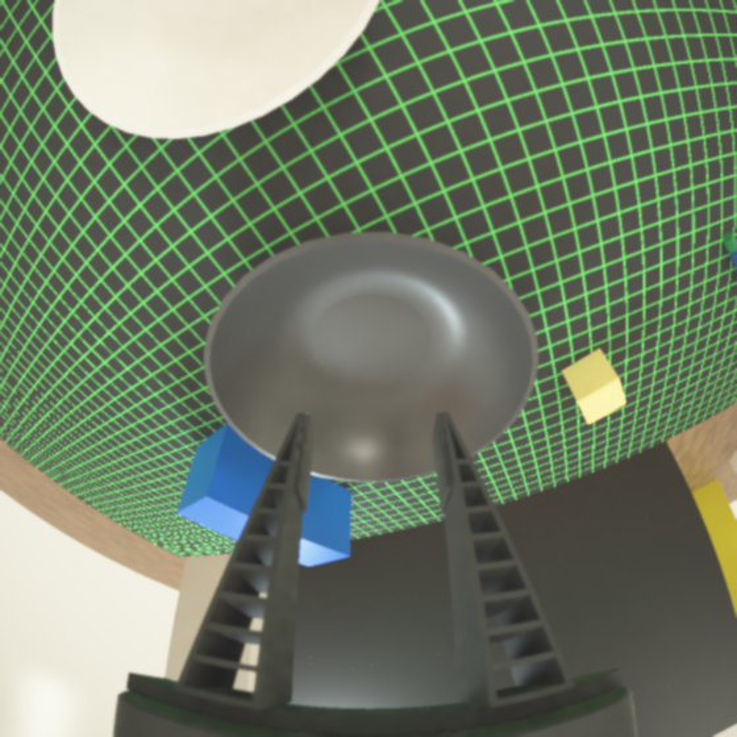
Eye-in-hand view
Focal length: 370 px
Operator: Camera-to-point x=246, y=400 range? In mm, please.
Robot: 194
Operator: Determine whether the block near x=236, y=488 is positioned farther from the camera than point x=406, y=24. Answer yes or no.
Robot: yes
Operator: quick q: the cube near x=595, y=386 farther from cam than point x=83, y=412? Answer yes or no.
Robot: no
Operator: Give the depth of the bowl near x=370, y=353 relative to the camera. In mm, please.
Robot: 204
